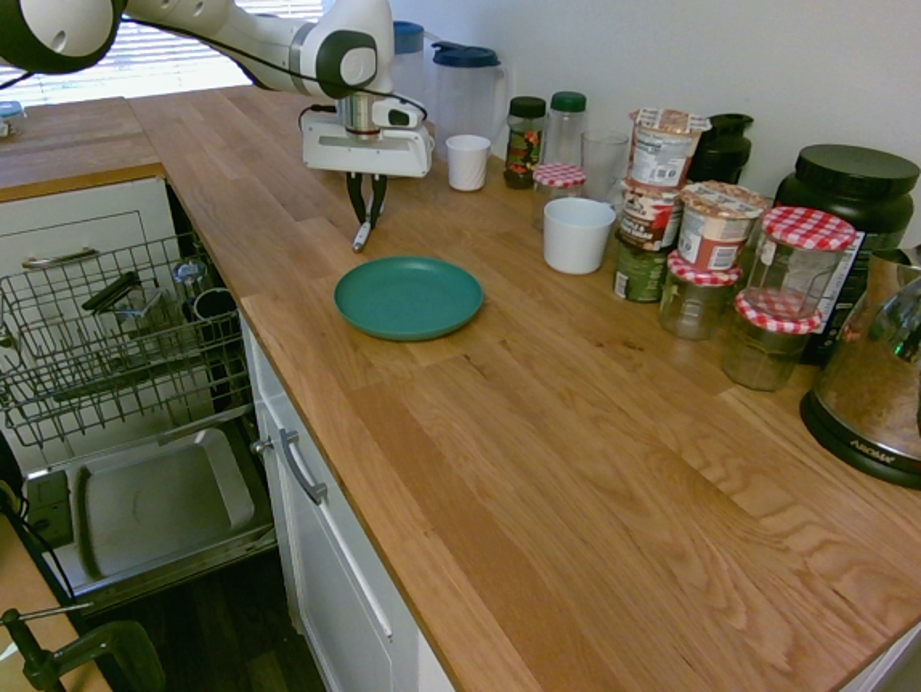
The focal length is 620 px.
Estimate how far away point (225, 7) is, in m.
0.620
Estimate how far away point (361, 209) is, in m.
1.009
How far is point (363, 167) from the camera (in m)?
0.956
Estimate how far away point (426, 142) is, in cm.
91.8
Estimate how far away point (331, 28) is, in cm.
77.5
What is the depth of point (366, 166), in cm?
95.3
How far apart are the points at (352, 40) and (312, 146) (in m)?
0.213
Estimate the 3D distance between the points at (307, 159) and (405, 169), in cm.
15.8
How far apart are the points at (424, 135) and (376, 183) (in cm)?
11.2
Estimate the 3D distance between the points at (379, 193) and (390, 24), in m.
0.247
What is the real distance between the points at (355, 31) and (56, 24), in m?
0.423
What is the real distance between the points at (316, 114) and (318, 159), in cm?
6.7
